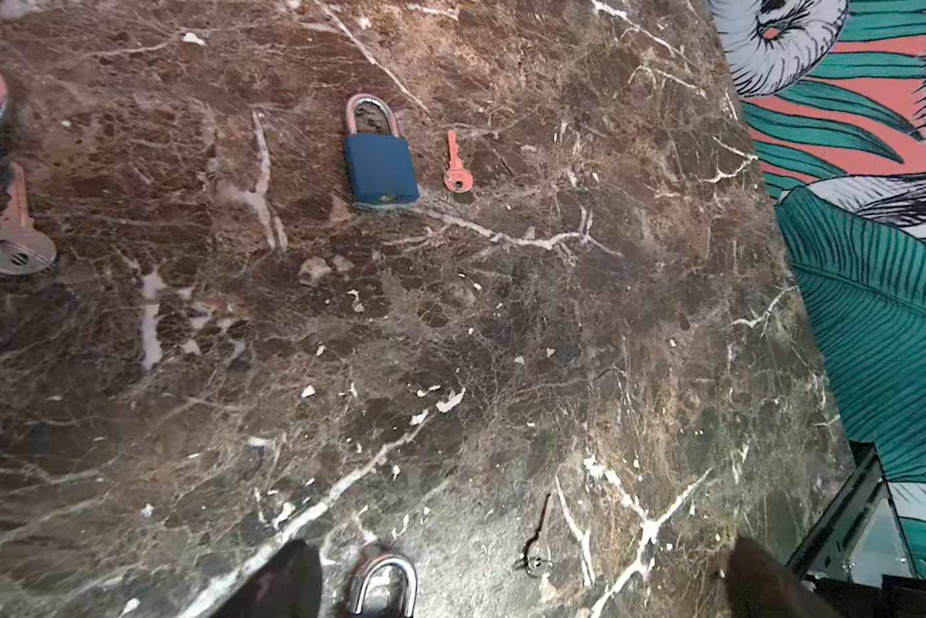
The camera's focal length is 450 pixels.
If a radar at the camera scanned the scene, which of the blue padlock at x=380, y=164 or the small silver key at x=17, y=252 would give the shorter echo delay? The small silver key
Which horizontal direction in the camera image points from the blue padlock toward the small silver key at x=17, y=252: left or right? Left
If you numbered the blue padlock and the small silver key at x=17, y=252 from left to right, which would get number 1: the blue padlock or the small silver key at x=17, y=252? The small silver key
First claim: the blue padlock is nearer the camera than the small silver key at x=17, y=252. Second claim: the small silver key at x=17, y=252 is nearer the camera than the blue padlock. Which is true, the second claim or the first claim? The second claim
